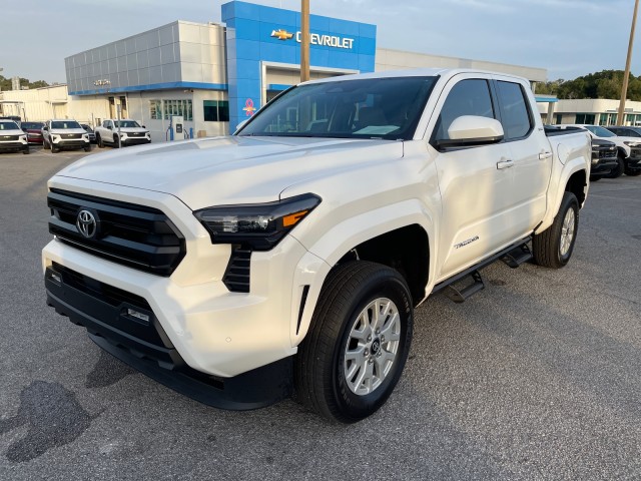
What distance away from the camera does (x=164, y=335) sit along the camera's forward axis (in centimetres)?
222

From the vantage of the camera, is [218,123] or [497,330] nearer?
[497,330]

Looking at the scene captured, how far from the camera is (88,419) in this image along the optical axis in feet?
9.36

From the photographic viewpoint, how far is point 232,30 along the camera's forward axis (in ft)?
101

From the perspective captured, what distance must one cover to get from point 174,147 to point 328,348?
5.37 ft

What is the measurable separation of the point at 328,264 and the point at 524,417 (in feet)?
4.98

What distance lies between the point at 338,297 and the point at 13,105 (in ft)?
278

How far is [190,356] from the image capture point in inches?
85.5

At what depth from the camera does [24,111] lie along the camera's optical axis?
220ft

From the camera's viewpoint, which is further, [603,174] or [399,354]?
[603,174]

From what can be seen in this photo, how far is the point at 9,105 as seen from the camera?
7231 centimetres

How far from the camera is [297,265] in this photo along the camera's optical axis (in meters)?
2.24

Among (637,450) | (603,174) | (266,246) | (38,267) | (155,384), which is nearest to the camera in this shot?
(266,246)

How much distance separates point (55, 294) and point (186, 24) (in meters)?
32.7

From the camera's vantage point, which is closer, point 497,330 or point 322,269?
point 322,269

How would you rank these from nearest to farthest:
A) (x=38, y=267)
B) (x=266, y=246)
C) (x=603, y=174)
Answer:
1. (x=266, y=246)
2. (x=38, y=267)
3. (x=603, y=174)

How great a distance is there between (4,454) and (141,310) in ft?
3.59

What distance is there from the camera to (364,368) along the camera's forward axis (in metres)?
2.79

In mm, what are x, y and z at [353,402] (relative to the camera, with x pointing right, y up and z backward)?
(171, -850, -2691)

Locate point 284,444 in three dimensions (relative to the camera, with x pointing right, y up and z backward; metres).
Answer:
(-0.18, -1.05, -2.65)

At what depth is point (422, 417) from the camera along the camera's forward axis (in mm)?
2883

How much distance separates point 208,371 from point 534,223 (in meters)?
3.59

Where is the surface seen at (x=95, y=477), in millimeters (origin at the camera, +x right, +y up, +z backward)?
(-1049, -1105, -2391)
